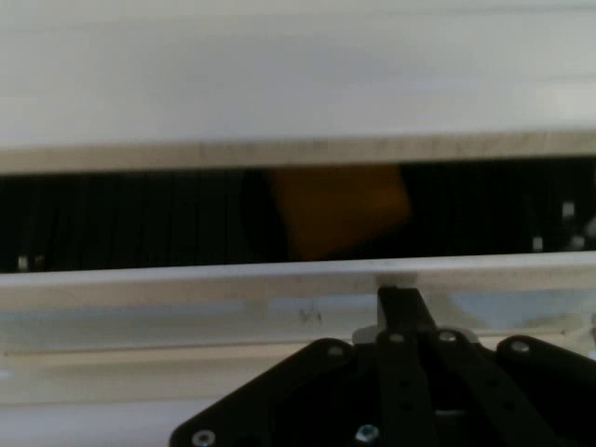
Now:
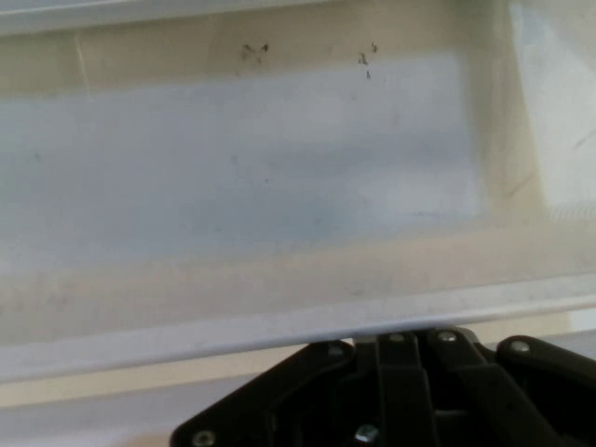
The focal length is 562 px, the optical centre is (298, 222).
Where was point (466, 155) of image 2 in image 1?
out of view
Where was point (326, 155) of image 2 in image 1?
out of view
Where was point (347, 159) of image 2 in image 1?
out of view
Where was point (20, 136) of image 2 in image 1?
out of view
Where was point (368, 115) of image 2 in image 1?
out of view
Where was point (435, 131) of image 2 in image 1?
out of view
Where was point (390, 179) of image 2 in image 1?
out of view
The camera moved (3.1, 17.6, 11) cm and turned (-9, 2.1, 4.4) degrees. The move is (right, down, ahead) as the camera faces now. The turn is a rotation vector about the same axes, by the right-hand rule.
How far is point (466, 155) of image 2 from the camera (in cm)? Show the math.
Same point in image 1: out of view, so can't triangulate
Estimated depth ~ 33.9 cm
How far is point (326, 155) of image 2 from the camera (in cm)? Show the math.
Same point in image 1: out of view, so can't triangulate
Estimated depth ~ 33.9 cm
